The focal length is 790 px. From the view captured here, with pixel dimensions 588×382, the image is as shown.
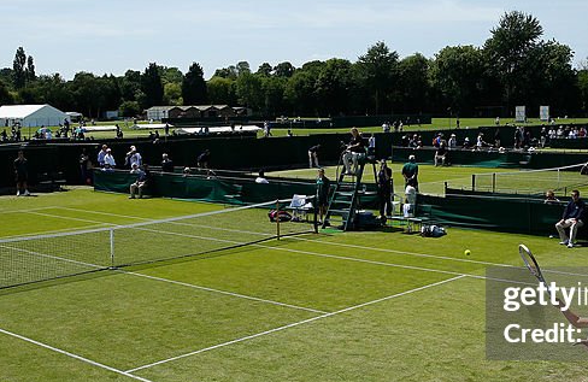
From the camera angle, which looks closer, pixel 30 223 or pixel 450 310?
pixel 450 310

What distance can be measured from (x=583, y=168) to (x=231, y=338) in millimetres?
32408

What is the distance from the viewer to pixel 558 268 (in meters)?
20.1

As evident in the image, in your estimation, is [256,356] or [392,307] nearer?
[256,356]

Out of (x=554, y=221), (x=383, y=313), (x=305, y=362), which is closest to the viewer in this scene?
(x=305, y=362)

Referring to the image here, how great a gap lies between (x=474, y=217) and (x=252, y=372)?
50.3 feet

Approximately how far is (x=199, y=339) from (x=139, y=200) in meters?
21.9

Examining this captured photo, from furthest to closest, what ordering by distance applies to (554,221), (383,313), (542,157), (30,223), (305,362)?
1. (542,157)
2. (30,223)
3. (554,221)
4. (383,313)
5. (305,362)

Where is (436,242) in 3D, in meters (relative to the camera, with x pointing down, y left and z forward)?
(1.61, -4.43, 24.19)

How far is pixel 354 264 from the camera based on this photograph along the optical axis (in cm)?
2112

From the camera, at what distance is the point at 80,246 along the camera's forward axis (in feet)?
80.3

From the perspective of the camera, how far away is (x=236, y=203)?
107 ft

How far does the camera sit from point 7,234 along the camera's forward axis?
89.9 feet

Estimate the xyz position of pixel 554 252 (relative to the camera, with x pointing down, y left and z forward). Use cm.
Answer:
(178, -751, 2223)

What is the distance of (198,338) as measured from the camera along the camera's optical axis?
14.8 meters

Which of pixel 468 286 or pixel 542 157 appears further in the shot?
pixel 542 157

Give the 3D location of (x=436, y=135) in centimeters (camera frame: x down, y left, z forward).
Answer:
(-466, -1207, 6587)

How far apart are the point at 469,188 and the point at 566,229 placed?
14.1 metres

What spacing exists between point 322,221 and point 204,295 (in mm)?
10208

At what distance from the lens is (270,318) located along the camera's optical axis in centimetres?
1595

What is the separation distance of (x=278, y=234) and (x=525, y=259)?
1608 centimetres

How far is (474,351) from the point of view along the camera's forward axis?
13.5 meters

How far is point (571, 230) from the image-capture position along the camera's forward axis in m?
23.0
